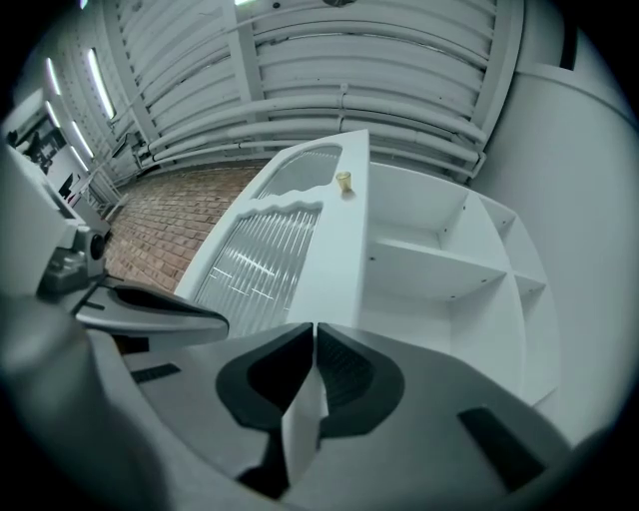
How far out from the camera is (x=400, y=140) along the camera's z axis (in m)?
0.75

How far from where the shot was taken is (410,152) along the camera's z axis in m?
0.82

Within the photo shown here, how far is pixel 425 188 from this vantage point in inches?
16.80

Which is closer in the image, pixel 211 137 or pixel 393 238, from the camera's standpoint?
pixel 393 238

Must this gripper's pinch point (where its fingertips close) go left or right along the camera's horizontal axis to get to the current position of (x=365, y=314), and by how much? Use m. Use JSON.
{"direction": "right", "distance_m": 0.143}

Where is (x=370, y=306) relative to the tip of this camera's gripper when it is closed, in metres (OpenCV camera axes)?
(0.160, 0.112, 0.310)

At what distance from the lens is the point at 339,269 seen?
14.4cm

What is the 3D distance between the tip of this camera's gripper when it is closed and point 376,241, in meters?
0.21

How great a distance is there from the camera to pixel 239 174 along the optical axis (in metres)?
1.01

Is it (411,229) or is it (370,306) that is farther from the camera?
(411,229)

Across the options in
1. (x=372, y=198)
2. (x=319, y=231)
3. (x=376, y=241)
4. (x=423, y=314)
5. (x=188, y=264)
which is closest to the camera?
(x=319, y=231)

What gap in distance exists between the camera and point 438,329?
364 mm

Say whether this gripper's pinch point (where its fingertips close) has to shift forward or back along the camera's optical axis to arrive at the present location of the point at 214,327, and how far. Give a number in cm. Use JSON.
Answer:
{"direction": "back", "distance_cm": 1.9}

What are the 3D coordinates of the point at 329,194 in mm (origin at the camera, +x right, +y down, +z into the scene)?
(15, -79, 199)

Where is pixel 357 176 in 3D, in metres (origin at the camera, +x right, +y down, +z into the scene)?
(0.059, -0.114, 0.211)

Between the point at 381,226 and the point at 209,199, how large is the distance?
106.3 centimetres

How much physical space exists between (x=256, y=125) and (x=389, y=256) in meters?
1.26

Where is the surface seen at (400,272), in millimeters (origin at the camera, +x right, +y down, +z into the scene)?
(191, 51, 325)

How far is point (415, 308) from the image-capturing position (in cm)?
40.4

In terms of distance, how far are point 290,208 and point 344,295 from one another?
5.44 inches

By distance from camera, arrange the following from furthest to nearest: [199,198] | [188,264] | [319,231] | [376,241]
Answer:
1. [199,198]
2. [188,264]
3. [376,241]
4. [319,231]

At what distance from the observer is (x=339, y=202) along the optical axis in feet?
0.61

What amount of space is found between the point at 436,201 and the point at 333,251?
0.54 m

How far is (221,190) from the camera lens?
90.5 centimetres

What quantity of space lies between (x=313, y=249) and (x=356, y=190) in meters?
0.11

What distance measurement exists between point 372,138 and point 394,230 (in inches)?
28.30
